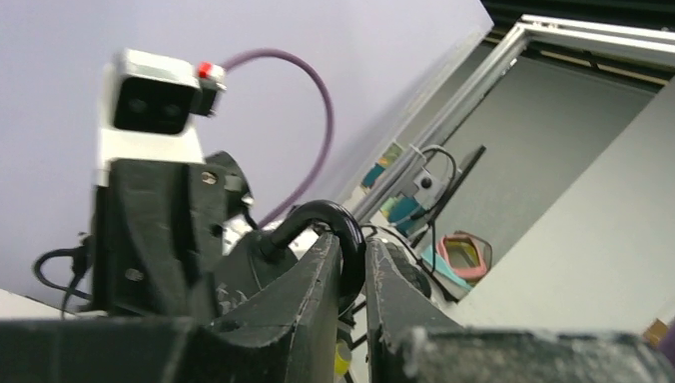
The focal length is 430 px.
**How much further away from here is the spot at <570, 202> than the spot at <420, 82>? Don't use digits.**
one thousand six hundred seventy millimetres

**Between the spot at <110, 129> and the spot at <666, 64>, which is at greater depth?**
the spot at <666, 64>

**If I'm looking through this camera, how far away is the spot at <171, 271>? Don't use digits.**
two hundred nineteen millimetres

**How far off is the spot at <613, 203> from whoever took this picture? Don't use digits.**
two thousand three hundred ninety-seven millimetres

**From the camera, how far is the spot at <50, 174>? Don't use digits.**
seven hundred five millimetres

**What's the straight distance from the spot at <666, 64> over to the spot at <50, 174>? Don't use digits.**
nine hundred twenty-one millimetres

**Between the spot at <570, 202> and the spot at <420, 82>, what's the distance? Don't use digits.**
two thousand one hundred twenty millimetres

